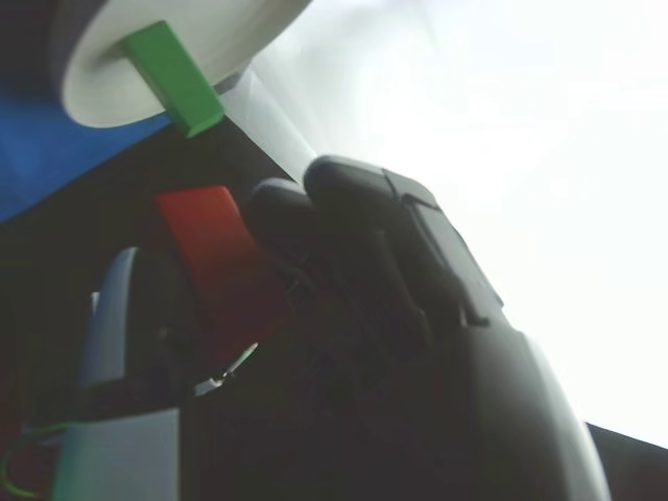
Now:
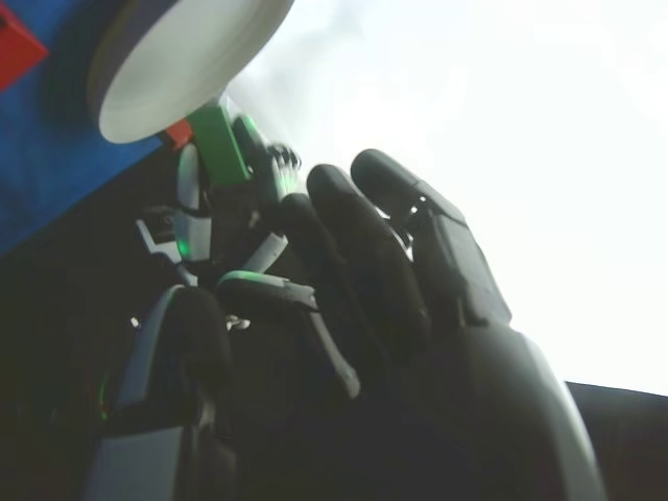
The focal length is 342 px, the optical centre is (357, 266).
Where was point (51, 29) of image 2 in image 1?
out of view
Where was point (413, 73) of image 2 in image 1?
[471, 68]
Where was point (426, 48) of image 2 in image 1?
[491, 40]
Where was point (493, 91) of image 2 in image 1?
[565, 101]
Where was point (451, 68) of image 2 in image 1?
[518, 67]
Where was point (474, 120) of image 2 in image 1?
[535, 133]
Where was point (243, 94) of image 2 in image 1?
[270, 70]
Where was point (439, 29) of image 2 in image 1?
[512, 19]
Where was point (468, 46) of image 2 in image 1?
[544, 43]
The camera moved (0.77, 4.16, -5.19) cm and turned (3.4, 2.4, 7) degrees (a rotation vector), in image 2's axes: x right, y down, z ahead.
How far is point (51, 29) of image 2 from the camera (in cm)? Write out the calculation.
In image 1: out of view, so can't triangulate
Depth ≈ 16.3 cm
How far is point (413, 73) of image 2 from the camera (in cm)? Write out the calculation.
In image 1: (471, 68)
Lens distortion: small
With the camera's turn undone = (471, 68) rotated by (-3.4, -2.4, -7) degrees = (429, 85)
Parallax in x = 429 - 413 = 16 px
Pixels from centre = 429 - 357 = 72 px
Depth = (focal length × move right - pixels from centre × move ahead) / parallax = (342 × 0.77 - 72 × (-5.19)) / 16 = (263.34 - (-373.68)) / 16 = 637.02 / 16 = 39.8 cm
